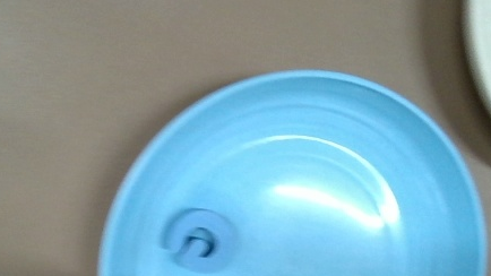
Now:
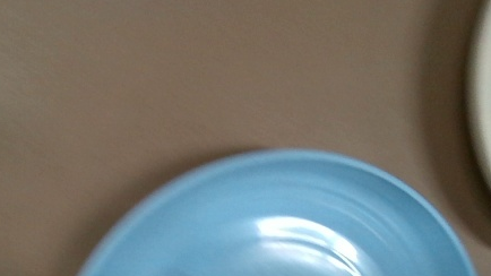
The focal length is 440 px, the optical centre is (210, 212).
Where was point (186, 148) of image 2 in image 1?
[208, 76]
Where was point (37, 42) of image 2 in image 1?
out of view
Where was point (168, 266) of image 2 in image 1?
[195, 179]
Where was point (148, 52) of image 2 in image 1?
out of view
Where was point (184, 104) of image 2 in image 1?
[205, 37]
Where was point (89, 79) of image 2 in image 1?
[122, 16]
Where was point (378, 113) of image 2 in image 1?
[380, 41]
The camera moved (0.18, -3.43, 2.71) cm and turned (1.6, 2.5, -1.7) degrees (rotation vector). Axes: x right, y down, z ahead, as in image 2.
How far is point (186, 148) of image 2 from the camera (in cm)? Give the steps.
Same point in image 1: (208, 76)
Lens distortion: small
Corrected for the turn = (208, 76) rotated by (-1.6, -2.5, 1.7) degrees = (193, 89)
Shift in y = 89 - 148 = -59 px
Pixels from centre = 89 - 212 = -123 px
Depth = (focal length * move down - pixels from centre * move ahead) / shift = (440 * (-3.43) - (-123) * 2.71) / (-59) = (-1509.2 - (-333.33)) / (-59) = -1175.87 / (-59) = 19.9 cm
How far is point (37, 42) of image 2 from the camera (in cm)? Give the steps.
Same point in image 1: out of view, so can't triangulate
Estimated depth ~ 18.0 cm
